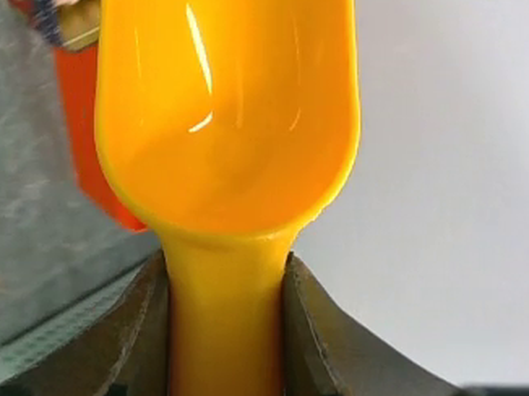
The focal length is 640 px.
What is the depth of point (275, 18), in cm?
13.4
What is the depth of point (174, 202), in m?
0.122
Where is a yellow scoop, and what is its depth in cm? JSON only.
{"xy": [226, 104], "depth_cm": 13.3}
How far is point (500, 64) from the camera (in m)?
0.527
